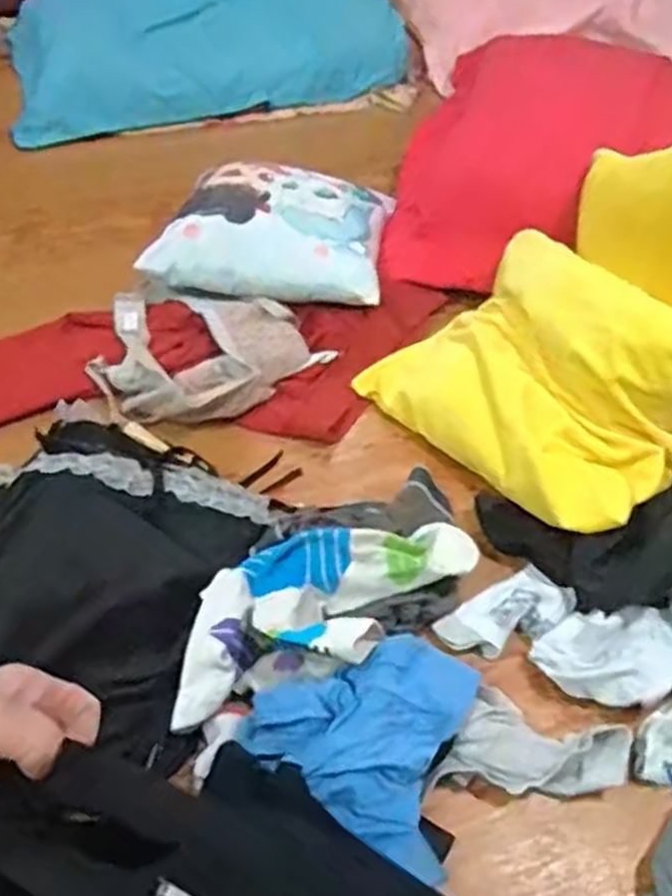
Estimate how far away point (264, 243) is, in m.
1.019
